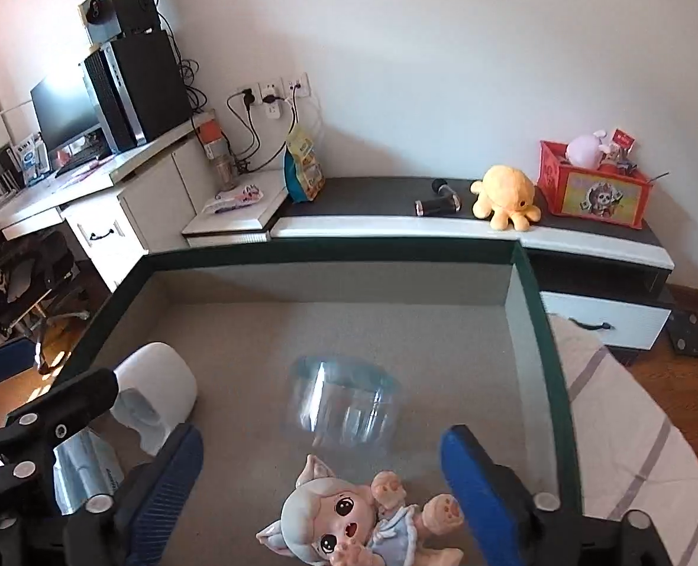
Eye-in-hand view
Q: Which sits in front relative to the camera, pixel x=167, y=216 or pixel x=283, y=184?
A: pixel x=167, y=216
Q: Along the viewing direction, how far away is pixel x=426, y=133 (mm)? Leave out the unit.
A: 1091
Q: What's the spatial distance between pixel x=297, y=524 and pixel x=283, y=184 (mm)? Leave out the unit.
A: 1133
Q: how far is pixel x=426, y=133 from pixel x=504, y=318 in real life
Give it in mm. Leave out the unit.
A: 1009
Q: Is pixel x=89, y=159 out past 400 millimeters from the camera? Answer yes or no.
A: yes
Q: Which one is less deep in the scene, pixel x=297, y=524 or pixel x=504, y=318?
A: pixel x=297, y=524
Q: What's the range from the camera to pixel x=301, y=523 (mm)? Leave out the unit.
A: 114
